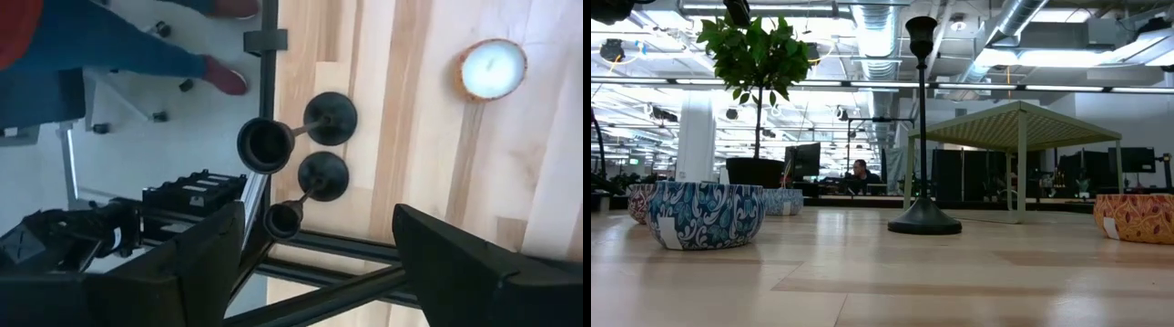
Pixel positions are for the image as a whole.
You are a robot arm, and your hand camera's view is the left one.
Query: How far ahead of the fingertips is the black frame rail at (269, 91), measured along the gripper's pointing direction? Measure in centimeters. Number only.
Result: 31.0
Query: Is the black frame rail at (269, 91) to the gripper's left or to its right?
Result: left
